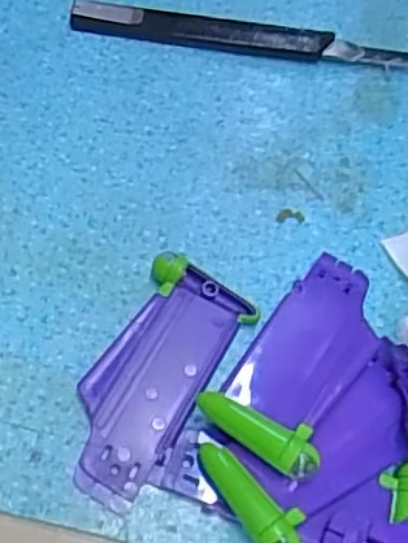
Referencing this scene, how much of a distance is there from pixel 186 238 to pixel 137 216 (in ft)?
0.073

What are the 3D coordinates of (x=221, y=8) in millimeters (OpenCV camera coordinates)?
(9, -128, 368)

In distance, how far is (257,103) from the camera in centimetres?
34.6

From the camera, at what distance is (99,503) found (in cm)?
26.2

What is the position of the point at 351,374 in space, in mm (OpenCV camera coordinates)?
(52, 37, 284)

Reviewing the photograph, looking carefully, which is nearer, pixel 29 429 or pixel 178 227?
pixel 29 429

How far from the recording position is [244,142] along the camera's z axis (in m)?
0.337

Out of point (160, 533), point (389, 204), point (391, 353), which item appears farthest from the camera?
point (389, 204)

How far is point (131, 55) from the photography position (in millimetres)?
351

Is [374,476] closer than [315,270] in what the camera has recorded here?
Yes

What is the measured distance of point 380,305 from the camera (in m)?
0.309

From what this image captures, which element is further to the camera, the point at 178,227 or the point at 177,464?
the point at 178,227

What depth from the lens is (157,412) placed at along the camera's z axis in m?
0.274

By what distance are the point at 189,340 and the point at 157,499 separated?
0.057m

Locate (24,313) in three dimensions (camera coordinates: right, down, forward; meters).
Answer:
(-0.068, 0.016, 0.289)

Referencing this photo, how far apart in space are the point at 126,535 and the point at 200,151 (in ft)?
0.519

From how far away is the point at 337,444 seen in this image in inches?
10.71

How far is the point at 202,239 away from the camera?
313mm

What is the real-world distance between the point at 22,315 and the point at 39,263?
23mm

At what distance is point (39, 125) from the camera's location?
328 millimetres

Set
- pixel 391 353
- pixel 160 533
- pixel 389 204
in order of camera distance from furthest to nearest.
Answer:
pixel 389 204 → pixel 391 353 → pixel 160 533

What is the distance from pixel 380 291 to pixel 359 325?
0.92 inches

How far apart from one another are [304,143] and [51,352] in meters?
0.143
